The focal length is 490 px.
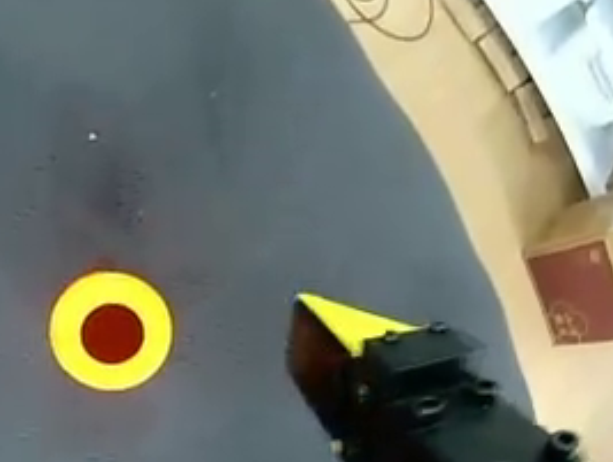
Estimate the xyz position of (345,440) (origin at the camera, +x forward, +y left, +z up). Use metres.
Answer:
(0.091, -0.011, -0.041)

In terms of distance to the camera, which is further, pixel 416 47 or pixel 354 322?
pixel 416 47

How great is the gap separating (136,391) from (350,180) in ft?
0.345

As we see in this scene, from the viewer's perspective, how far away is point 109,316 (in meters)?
0.104

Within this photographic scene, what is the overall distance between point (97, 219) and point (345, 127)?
98mm

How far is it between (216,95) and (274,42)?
0.111 feet

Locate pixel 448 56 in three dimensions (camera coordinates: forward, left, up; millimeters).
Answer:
(1270, -425, 452)

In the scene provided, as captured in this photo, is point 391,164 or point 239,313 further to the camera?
point 391,164

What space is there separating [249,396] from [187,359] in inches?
1.00

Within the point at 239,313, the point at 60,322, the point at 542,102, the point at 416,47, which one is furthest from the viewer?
the point at 542,102

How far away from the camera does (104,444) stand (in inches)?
5.46

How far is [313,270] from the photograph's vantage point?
0.172 meters

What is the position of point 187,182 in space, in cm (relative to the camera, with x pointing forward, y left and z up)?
(15.8, 4.0, 1.6)

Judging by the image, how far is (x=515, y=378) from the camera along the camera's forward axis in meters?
0.206

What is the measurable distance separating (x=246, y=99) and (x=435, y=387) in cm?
12.4

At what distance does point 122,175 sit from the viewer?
0.150 m

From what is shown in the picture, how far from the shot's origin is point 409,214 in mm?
191

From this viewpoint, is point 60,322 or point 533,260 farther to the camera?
point 533,260

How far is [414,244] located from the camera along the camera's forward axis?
0.625 ft

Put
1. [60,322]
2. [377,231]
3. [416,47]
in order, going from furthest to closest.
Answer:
[416,47]
[377,231]
[60,322]

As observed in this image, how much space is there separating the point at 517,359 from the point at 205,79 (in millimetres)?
186

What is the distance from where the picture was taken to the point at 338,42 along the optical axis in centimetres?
19.0

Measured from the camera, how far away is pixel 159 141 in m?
0.156
